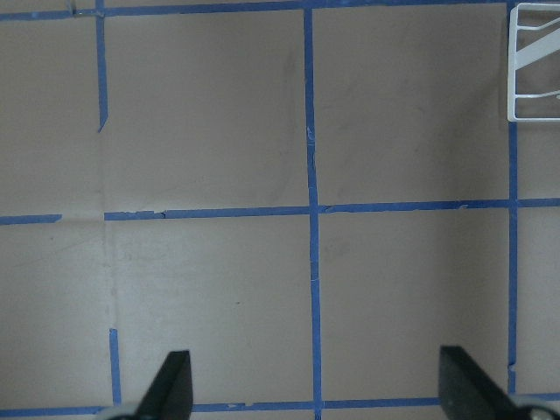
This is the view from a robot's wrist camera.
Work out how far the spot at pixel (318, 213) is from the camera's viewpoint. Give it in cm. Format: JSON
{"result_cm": 48.6}
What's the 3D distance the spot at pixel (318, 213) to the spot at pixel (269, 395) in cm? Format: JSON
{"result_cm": 23.0}
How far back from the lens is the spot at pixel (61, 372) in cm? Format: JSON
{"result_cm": 49.7}
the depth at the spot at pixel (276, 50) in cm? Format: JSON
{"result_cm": 47.6}
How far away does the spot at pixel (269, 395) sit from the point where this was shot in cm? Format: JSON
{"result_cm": 49.8}
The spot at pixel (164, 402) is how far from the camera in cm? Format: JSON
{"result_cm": 11.4}
